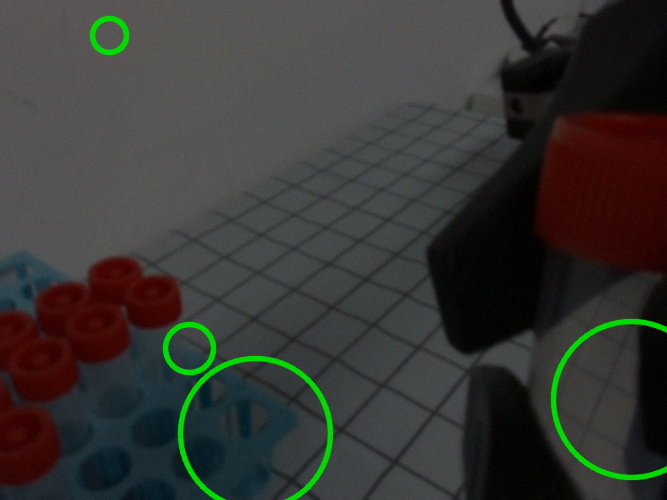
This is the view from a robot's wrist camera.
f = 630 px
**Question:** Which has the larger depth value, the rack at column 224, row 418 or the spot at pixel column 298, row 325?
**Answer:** spot at pixel column 298, row 325

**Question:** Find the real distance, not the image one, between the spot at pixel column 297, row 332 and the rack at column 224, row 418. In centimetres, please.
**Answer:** 14.8

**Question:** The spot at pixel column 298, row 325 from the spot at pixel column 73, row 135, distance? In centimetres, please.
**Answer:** 23.8

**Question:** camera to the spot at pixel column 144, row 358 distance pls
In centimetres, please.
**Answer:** 36.3

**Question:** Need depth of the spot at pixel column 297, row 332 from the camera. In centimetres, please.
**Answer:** 50.8

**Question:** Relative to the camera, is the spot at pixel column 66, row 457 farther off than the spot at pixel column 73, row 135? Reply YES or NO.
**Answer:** NO

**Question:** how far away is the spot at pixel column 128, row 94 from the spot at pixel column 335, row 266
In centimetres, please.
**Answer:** 23.6

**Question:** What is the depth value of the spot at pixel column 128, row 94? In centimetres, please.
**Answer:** 54.8

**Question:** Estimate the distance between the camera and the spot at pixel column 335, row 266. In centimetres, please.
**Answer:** 59.8

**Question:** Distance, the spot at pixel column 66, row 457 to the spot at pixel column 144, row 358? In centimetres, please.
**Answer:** 6.5

